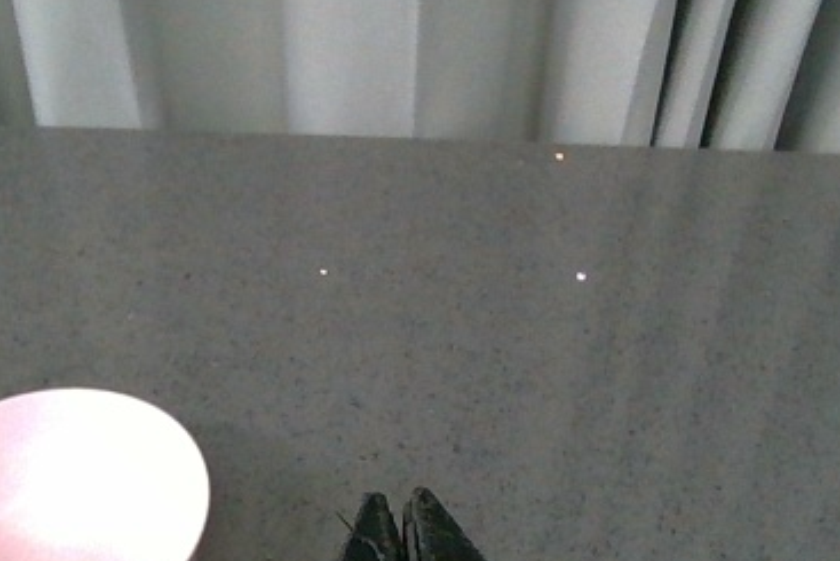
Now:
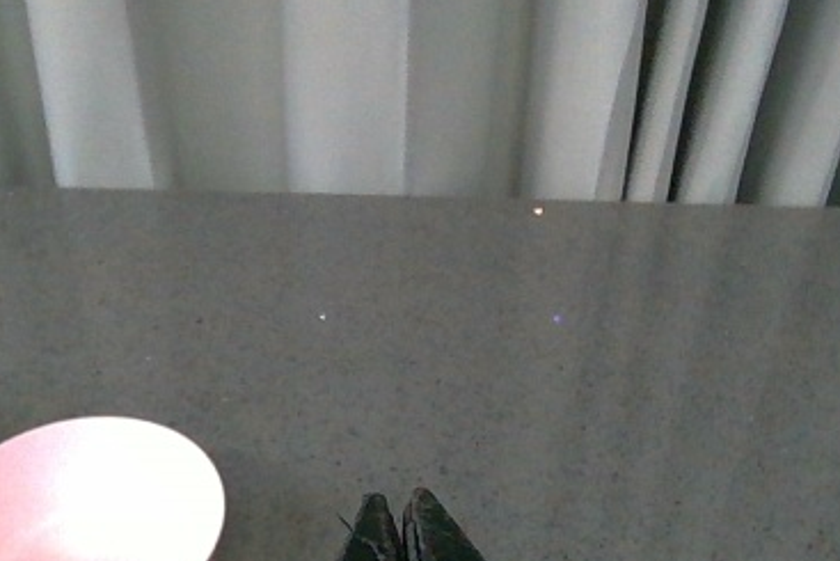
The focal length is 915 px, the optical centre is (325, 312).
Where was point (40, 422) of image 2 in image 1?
[6, 391]
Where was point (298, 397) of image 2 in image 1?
[296, 362]
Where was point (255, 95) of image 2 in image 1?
[251, 25]
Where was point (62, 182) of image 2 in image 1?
[42, 120]
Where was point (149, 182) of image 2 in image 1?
[136, 121]
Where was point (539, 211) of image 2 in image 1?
[560, 157]
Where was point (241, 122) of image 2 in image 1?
[236, 55]
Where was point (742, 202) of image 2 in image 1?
[783, 148]
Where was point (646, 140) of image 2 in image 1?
[681, 79]
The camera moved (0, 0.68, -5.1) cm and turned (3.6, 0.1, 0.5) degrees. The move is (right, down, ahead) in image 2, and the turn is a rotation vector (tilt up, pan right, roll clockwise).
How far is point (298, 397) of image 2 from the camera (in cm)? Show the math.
In image 1: (296, 362)
Lens distortion: small
Without the rotation = (296, 362) rotated by (-3.6, -0.1, -0.5) degrees = (295, 420)
Disparity in y = 420 − 397 = 23 px
Pixels from centre = 420 − 312 = 108 px
Depth = (focal length × move down − pixels from centre × move ahead) / disparity = (915 × 0.68 − 108 × (-5.1)) / 23 = (622.2 − (-550.8)) / 23 = 1173 / 23 = 51.0 cm
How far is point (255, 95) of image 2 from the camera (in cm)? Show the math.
In image 1: (251, 25)
Lens distortion: small
Without the rotation = (251, 25) rotated by (-3.6, -0.1, -0.5) degrees = (248, 88)
Disparity in x = 248 − 255 = -7 px, too small to triangulate
Depth by eye ≈ 69.0 cm
